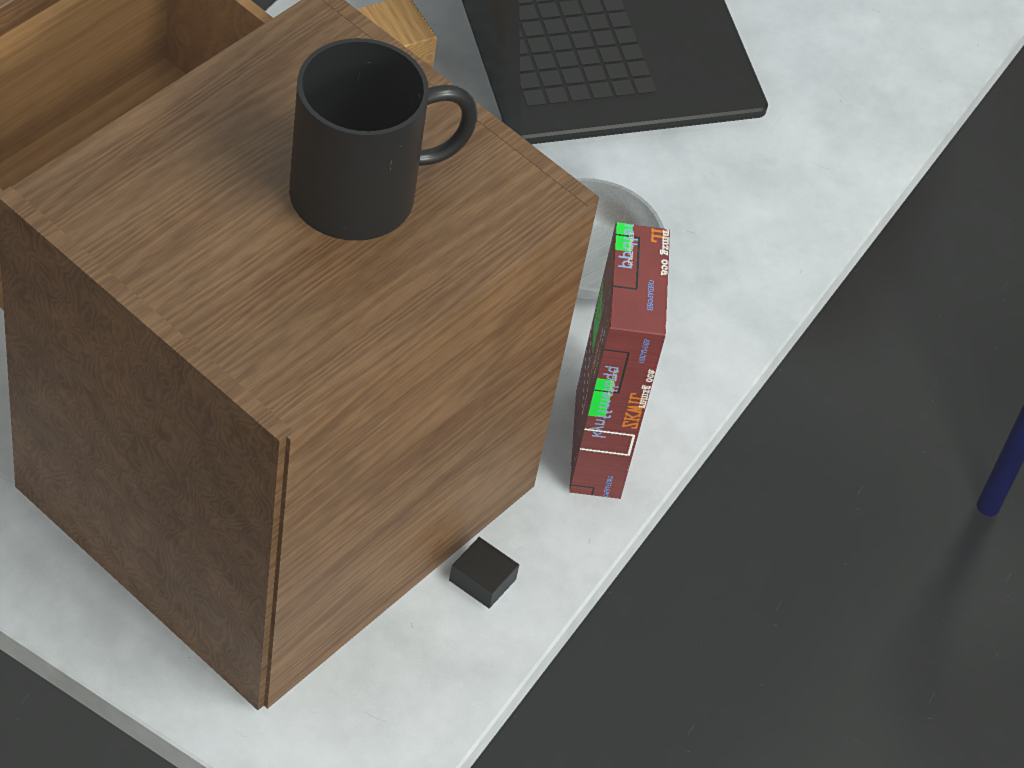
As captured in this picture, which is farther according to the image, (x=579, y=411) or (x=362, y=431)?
(x=579, y=411)

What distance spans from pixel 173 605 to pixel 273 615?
0.120 metres

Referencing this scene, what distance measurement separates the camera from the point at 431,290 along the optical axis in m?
1.540

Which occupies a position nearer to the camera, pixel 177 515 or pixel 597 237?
pixel 177 515

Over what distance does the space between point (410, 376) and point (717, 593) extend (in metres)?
1.372

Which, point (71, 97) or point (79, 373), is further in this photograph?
point (71, 97)

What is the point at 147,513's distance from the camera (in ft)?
5.427

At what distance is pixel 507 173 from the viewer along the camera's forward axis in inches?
63.14

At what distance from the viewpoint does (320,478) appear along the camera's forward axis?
1.531 m

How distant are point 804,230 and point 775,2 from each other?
25.6 cm

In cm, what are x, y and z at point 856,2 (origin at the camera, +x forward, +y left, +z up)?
(219.3, -29.9, 33.1)

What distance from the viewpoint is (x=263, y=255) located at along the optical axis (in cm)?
154.0

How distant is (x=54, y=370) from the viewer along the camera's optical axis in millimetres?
1630

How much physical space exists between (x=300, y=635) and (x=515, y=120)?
52.9cm

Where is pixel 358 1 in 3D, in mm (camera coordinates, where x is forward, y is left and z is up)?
(2122, 129, 321)

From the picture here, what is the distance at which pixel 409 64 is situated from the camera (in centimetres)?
152.1

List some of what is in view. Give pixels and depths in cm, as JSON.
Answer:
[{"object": "block", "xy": [484, 572], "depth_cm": 177.3}, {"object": "box", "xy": [620, 359], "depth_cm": 171.8}]

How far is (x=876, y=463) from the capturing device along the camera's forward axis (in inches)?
117.83
